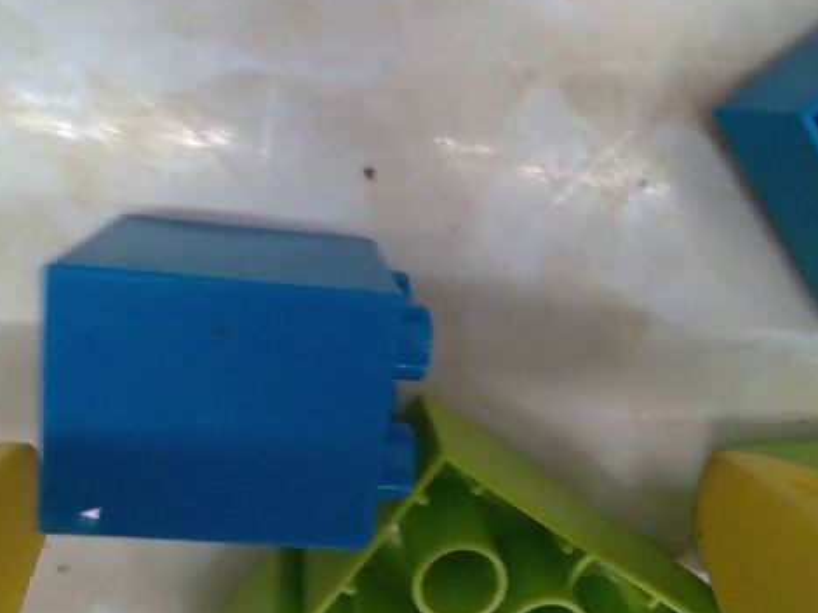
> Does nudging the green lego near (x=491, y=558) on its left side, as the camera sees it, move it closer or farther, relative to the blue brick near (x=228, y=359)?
Farther.
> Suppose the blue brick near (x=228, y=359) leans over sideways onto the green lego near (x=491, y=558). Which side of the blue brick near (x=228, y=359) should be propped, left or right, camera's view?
Right.
